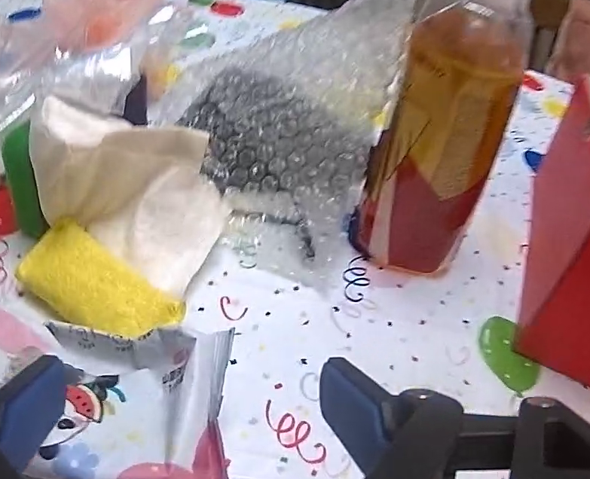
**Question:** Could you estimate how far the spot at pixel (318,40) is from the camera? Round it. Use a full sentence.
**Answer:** Measured from the camera, the spot at pixel (318,40) is 33 centimeters away.

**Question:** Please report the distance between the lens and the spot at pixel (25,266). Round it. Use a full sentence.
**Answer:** Along the camera's viewing axis, the spot at pixel (25,266) is 26 centimeters out.

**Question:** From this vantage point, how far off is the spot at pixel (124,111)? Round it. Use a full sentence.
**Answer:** In camera coordinates, the spot at pixel (124,111) has a depth of 29 centimeters.

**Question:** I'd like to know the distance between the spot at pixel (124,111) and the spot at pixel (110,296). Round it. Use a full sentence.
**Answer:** The Euclidean distance from the spot at pixel (124,111) to the spot at pixel (110,296) measures 10 centimeters.

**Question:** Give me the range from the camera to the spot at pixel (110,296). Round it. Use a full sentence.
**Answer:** Looking through the camera, the spot at pixel (110,296) is about 26 centimeters away.

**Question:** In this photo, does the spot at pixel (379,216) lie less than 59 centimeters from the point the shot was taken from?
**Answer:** Yes

